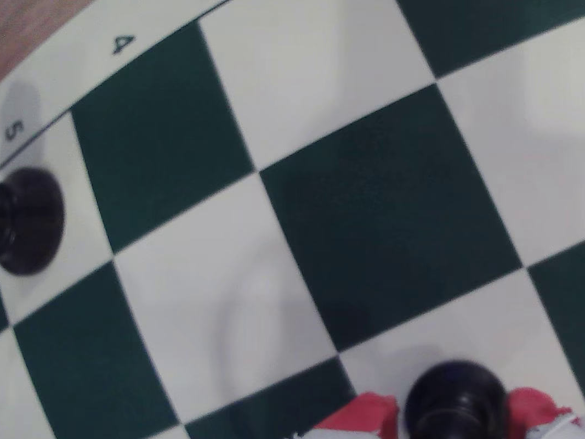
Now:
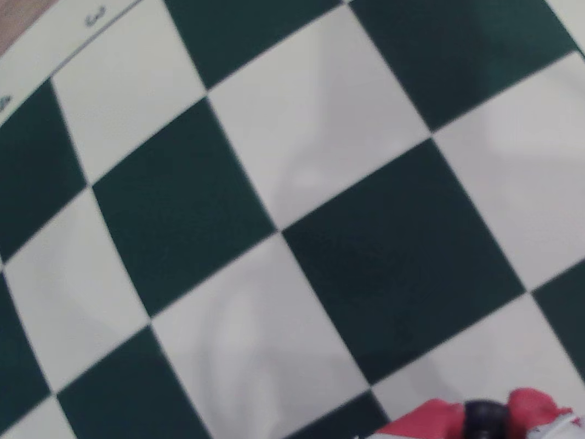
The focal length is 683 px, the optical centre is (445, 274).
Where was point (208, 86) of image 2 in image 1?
[437, 72]
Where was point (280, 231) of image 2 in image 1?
[525, 267]
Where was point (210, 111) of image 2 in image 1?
[440, 103]
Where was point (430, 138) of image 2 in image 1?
out of view
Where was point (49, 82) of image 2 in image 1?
[193, 25]
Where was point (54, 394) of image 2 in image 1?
[180, 424]
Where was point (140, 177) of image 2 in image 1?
[335, 171]
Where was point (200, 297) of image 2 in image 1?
[411, 333]
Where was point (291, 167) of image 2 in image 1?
[544, 191]
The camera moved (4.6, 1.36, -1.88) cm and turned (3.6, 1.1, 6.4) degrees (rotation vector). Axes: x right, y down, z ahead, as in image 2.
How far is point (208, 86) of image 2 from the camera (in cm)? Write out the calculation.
Match in image 1: (437, 72)
Lens distortion: too large to triangulate
Depth by eye: about 14.0 cm
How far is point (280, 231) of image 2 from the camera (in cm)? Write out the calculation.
Match in image 1: (525, 267)
Lens distortion: small
Corrected for the turn = (525, 267) rotated by (-3.6, -1.1, -6.4) degrees = (513, 302)
Shift in x = 513 - 280 = 233 px
Pixels from centre = 513 - 445 = 68 px
Depth = (focal length * move right - pixels from centre * move ahead) / shift = (683 * 4.6 - 68 * (-1.88)) / 233 = (3141.8 - (-127.84)) / 233 = 3269.64 / 233 = 14.0 cm
